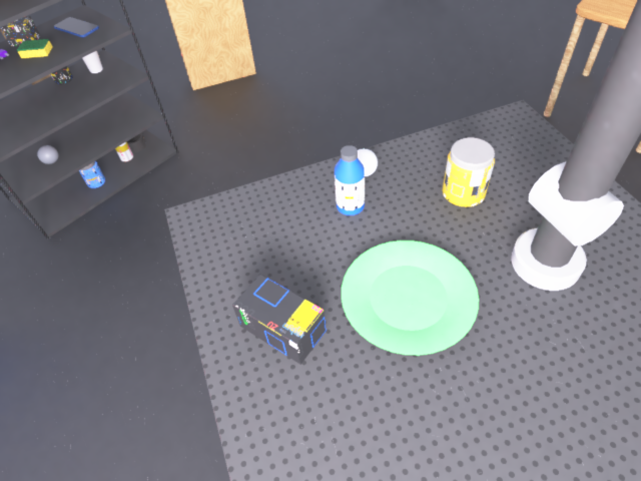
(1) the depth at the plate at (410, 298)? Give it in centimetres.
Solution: Approximately 84.0 cm
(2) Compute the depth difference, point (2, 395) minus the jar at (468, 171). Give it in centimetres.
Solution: Approximately 55.2 cm
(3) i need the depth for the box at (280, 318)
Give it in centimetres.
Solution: Approximately 75.6 cm
